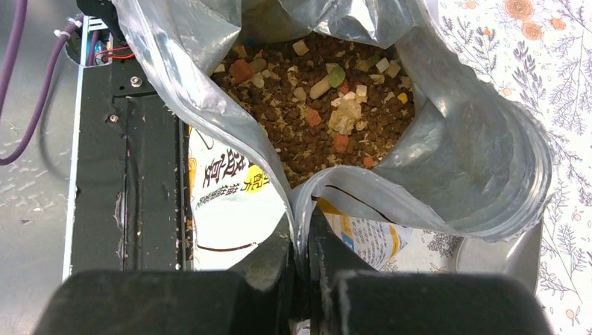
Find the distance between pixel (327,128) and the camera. 28.7 cm.
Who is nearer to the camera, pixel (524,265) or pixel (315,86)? Pixel (315,86).
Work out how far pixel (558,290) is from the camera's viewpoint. 33.6 cm.
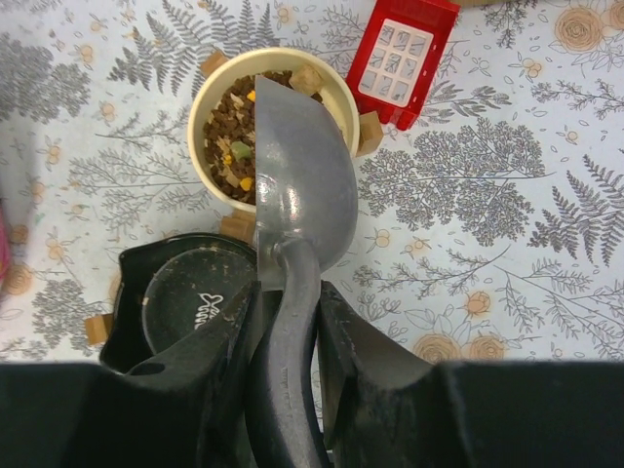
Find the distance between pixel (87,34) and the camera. 37.4 cm.
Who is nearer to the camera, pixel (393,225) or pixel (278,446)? Pixel (278,446).
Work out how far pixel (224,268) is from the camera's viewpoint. 32.9 cm.
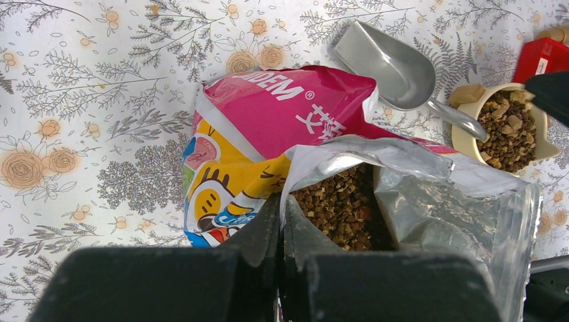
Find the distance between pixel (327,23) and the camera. 38.4 cm.
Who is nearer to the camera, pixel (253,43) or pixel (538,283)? Pixel (253,43).
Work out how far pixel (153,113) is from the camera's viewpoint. 35.0 cm.
